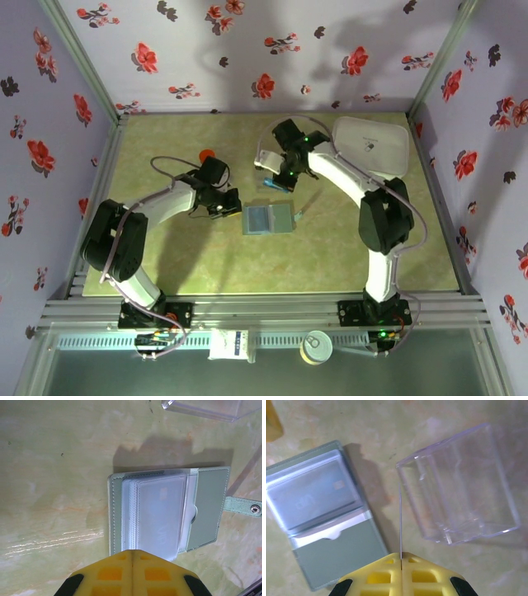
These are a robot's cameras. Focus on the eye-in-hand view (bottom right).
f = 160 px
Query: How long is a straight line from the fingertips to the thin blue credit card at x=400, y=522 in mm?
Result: 111
